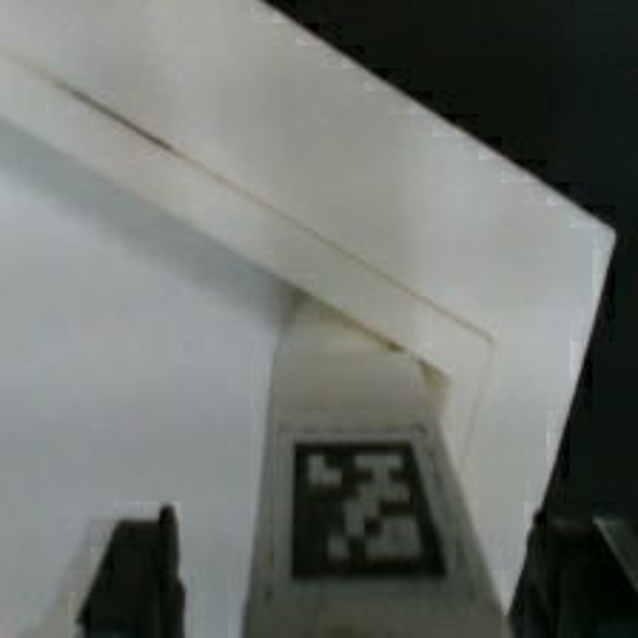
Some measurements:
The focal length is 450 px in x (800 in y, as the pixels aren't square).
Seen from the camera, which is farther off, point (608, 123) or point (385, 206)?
Point (608, 123).
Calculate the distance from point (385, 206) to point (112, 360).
Roughly 79 mm.
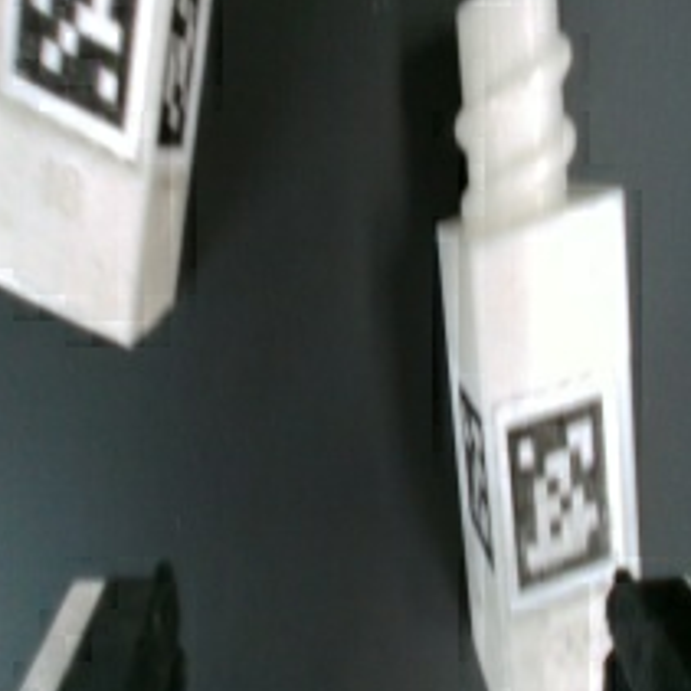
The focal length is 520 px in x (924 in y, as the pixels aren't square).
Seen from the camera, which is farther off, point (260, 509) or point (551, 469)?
Point (260, 509).
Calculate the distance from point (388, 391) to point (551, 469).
Roughly 42 mm.
